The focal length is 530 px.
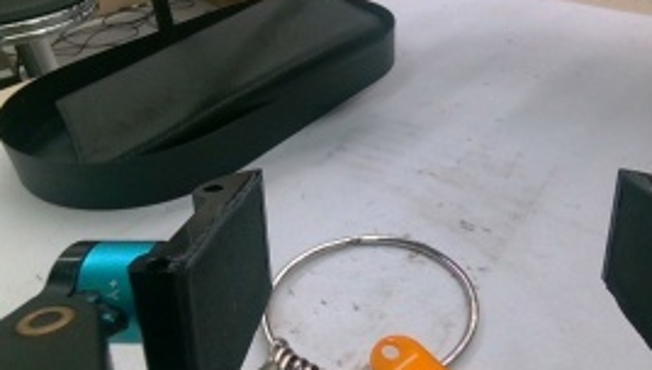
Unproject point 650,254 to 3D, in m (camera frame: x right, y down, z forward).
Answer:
(0.057, 0.012, 0.086)

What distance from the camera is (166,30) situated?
41.2 centimetres

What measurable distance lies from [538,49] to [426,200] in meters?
0.228

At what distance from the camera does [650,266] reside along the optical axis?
3.40 inches

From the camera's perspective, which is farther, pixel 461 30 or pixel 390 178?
pixel 461 30

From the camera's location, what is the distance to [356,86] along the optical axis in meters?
0.376

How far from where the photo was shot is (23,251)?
0.896ft

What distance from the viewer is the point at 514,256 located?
0.776 feet

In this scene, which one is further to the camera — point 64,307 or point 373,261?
point 373,261

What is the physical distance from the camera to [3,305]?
0.803ft

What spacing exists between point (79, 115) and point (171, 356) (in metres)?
0.291

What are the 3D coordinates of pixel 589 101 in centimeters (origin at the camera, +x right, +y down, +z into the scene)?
(18.4, -5.9, 35.0)

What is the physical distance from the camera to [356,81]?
37.5cm

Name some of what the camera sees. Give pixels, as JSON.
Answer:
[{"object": "key ring", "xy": [373, 298]}]

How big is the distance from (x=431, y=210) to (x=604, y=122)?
0.485 ft

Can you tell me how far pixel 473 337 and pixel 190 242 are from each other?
15.5cm

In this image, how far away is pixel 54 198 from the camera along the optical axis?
29.7 centimetres

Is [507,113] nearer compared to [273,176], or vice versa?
[273,176]
